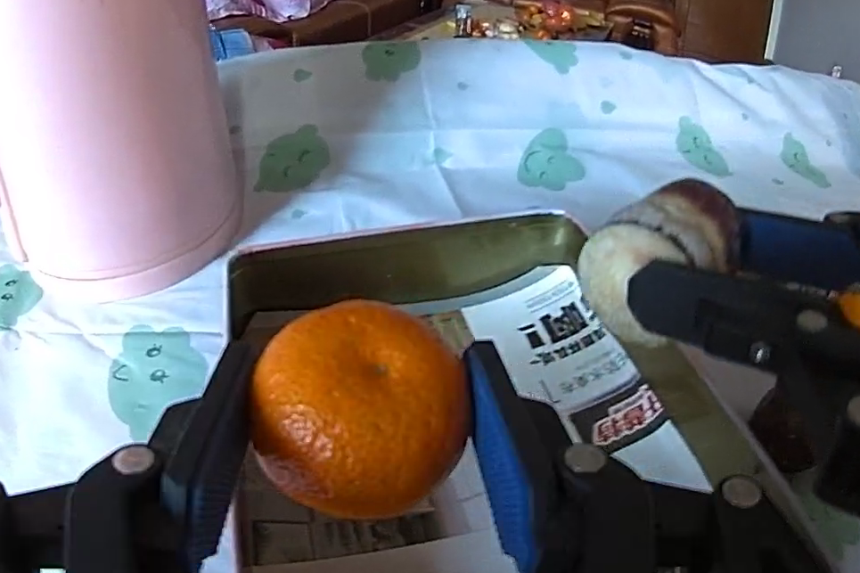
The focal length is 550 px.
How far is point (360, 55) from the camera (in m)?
0.394
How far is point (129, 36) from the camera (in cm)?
21.2
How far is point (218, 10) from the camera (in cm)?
217.8
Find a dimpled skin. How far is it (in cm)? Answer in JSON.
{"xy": [357, 389], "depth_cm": 9.5}
